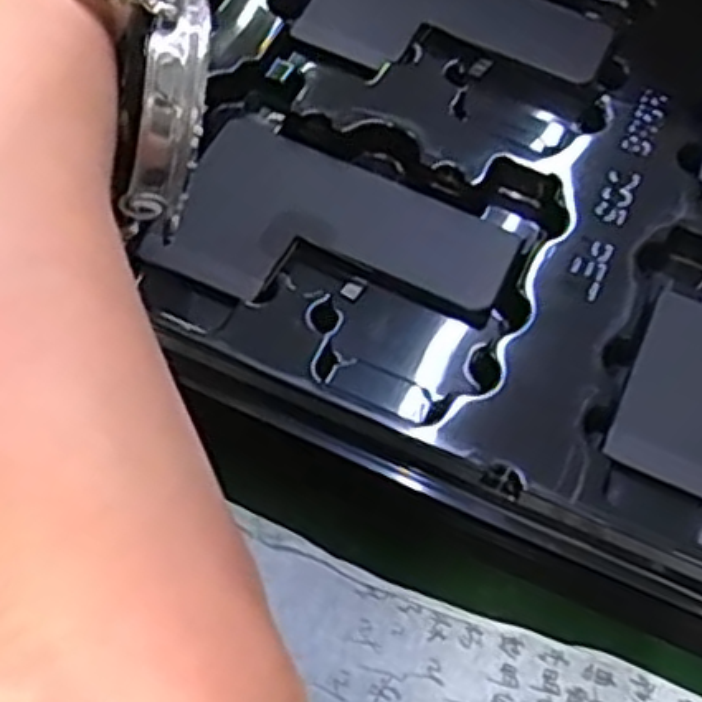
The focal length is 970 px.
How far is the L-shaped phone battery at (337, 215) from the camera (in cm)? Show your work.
Edge pixels: (191, 178), (490, 309)
Physical size ≈ 9.3 cm
Apparent size = √((490 - 191)² + (309 - 178)²) = 326 px
Depth = focal length × physical size / apparent size = 970 × 9.3 / 326 = 27.7 cm
